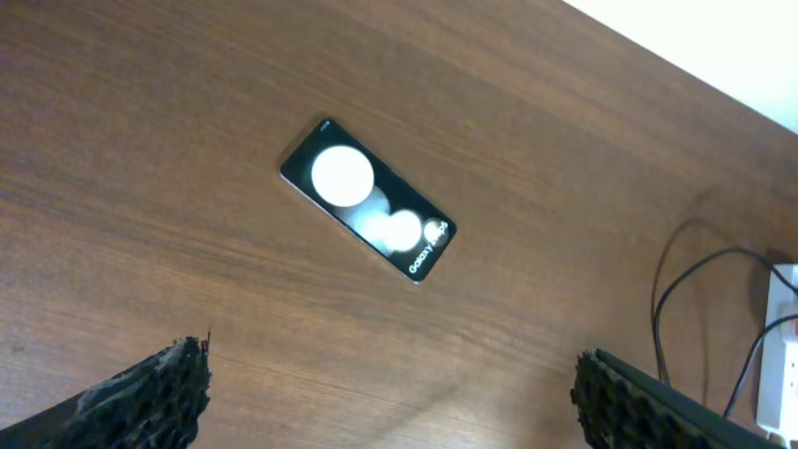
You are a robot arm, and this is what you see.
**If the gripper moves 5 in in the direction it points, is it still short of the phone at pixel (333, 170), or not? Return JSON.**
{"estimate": true}

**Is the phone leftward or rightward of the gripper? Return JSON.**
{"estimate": "left"}

